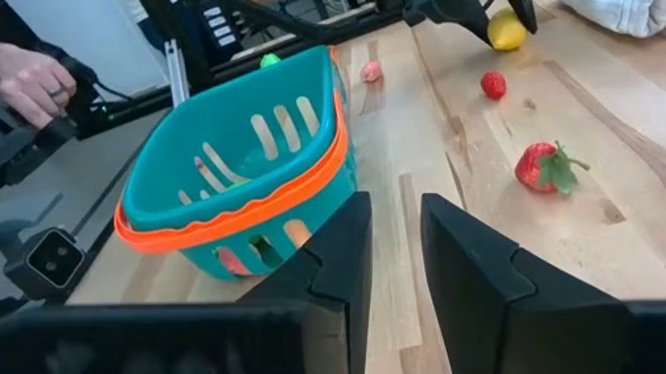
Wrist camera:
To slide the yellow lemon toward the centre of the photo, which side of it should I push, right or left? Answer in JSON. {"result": "right"}
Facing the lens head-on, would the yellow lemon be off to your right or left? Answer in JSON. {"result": "left"}
